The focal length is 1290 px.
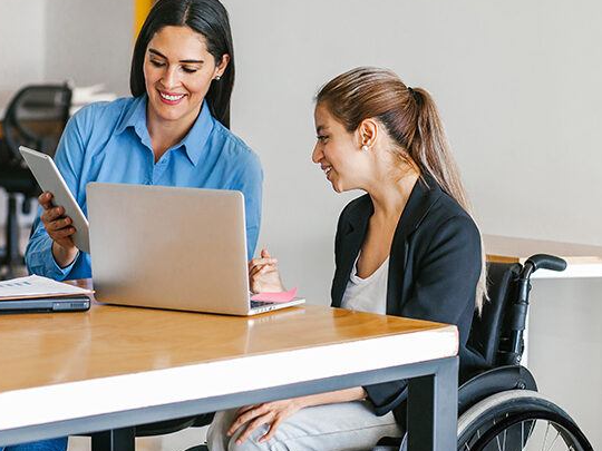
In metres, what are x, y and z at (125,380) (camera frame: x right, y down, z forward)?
(-0.20, 0.17, 1.43)

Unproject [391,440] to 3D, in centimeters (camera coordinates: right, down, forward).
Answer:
(15, 35, 207)

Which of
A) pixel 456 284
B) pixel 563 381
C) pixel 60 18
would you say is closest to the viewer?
pixel 456 284

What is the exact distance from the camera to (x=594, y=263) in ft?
8.84

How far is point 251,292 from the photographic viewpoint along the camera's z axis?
206 centimetres

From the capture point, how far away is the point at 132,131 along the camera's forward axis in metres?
2.54

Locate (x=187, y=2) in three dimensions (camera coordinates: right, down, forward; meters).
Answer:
(-0.22, -0.43, 2.49)

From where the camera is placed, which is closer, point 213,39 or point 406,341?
point 406,341

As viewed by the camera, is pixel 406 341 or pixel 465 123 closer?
pixel 406 341

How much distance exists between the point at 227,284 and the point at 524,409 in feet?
1.96

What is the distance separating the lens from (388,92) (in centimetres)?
226

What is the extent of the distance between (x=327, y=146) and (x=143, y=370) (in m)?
0.88

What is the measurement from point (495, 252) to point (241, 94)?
4.32ft

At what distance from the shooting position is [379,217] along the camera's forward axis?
2.32 metres

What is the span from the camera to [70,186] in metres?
2.52

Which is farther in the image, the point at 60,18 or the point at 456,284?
the point at 60,18

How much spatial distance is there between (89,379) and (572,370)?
1.88 m

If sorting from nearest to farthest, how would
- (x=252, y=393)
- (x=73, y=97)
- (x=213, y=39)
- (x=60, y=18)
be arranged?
1. (x=252, y=393)
2. (x=213, y=39)
3. (x=73, y=97)
4. (x=60, y=18)

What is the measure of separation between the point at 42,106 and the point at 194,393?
5.27m

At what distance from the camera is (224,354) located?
1.56m

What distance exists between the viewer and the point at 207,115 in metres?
2.58

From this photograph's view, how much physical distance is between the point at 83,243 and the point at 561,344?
1.37m

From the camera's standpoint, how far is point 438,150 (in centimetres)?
227
